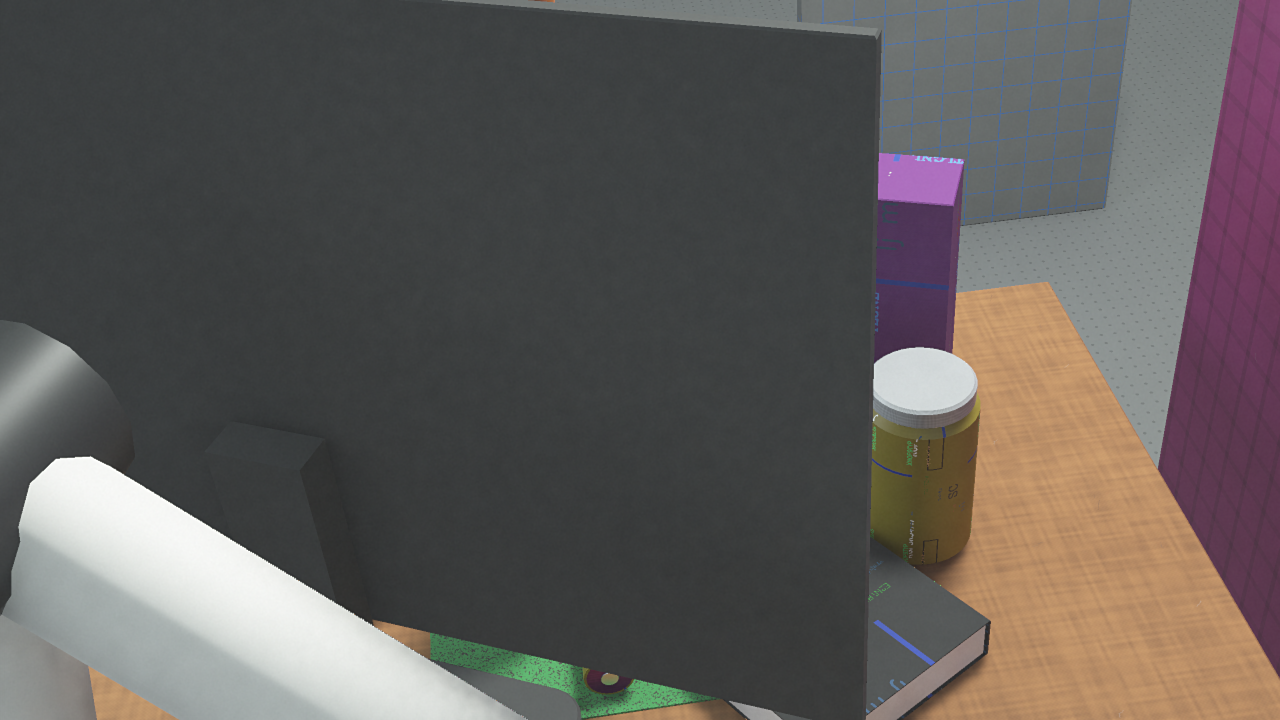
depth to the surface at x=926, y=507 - 101cm
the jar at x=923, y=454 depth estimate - 98cm
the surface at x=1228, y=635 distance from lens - 98cm
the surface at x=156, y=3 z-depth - 63cm
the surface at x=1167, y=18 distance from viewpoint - 312cm
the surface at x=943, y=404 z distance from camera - 97cm
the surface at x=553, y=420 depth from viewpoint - 70cm
